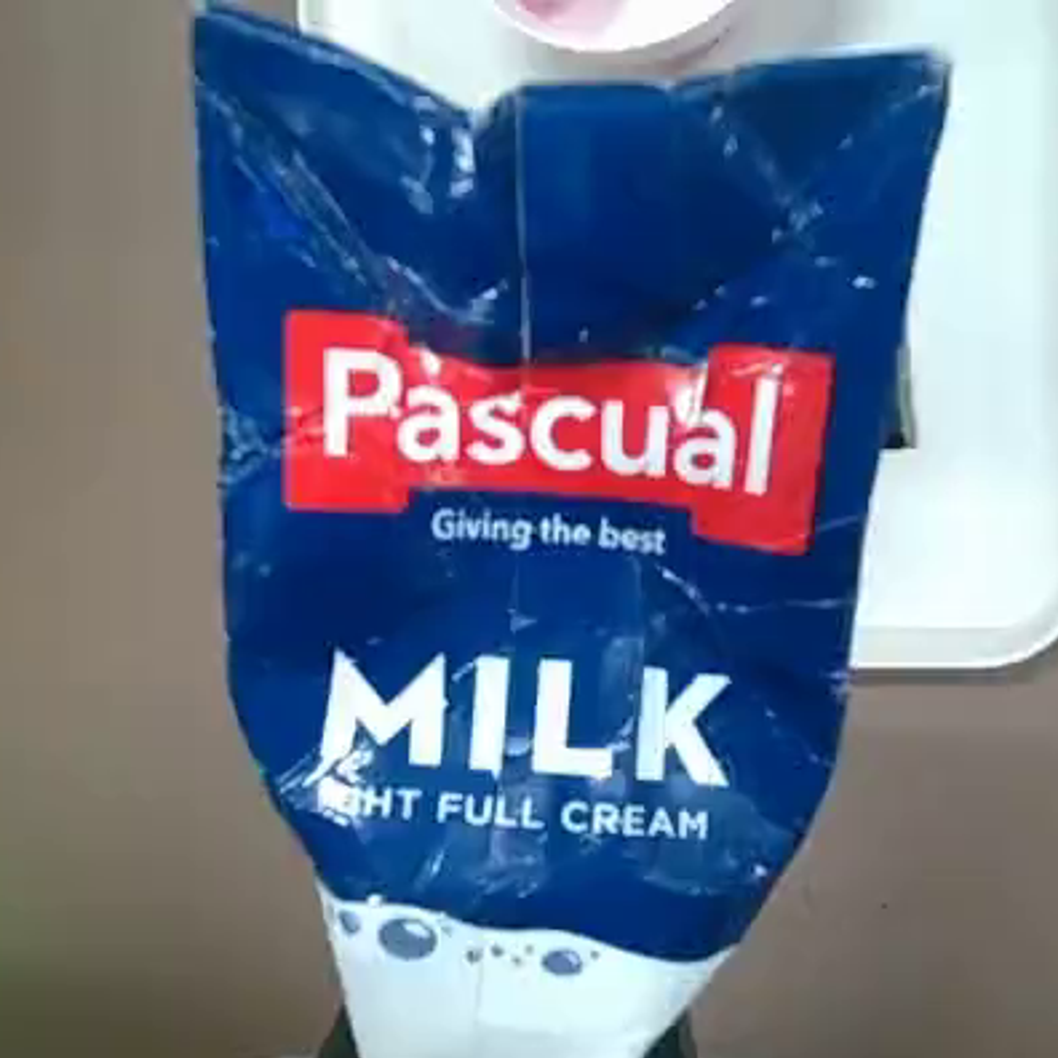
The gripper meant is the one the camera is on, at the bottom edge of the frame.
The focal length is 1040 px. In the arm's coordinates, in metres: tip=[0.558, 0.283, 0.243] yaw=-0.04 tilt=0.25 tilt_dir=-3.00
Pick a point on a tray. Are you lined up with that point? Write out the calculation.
Tray: at (981, 546)
Where the gripper would land: (526, 1007)
Error right in the image ~ 0.090 m
Error up in the image ~ 0.056 m
Image right, in the arm's axes = (cos(yaw), sin(yaw)) = (cos(-0.04), sin(-0.04)) = (0.999, -0.040)
Image up, in the arm's axes = (-sin(yaw), cos(yaw)) = (0.040, 0.999)
Move = error right * image right + error up * image up = 0.090 * (0.999, -0.040) + 0.056 * (0.040, 0.999) = (0.092, 0.052) m
Target = tip + move = (0.558, 0.283) + (0.092, 0.052) = (0.650, 0.335) m
Length of the move = sqrt(0.092**2 + 0.052**2) = 0.106 m
Lined up (within 0.02 m)? 0.106 >= 0.02, so no
